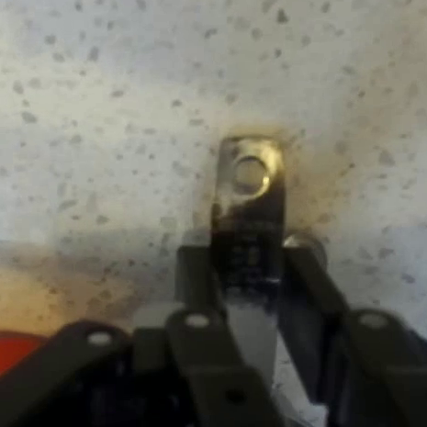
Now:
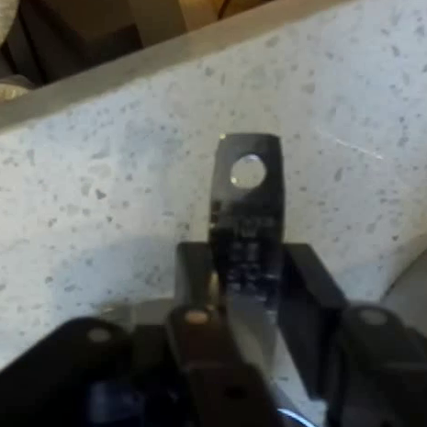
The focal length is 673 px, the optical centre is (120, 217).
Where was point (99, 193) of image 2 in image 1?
[280, 15]
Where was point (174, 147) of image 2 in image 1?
out of view
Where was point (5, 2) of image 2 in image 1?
out of view
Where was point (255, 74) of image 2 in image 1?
out of view
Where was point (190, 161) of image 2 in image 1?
[403, 13]
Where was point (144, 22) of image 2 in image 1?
out of view
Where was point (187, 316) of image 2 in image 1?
on the gripper
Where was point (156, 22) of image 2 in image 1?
out of view
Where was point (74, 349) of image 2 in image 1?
on the gripper
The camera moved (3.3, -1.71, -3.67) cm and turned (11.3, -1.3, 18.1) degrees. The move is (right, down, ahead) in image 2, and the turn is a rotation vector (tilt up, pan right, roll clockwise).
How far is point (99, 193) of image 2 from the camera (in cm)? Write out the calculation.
Same point in image 1: (280, 15)
Lens distortion: small
With the camera's turn undone = (280, 15) rotated by (-11.3, 1.3, -18.1) degrees = (241, 111)
Disparity in x = 241 − 99 = 142 px
Pixels from centre = 241 − 120 = 121 px
Depth = (focal length × move right − pixels from centre × move ahead) ÷ disparity = (673 × 3.3 − 121 × (-3.67)) ÷ 142 = (2220.9 − (-444.07)) ÷ 142 = 2664.97 ÷ 142 = 18.8 cm
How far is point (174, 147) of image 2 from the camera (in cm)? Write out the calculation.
Same point in image 1: out of view, so can't triangulate
Depth ≈ 18.8 cm
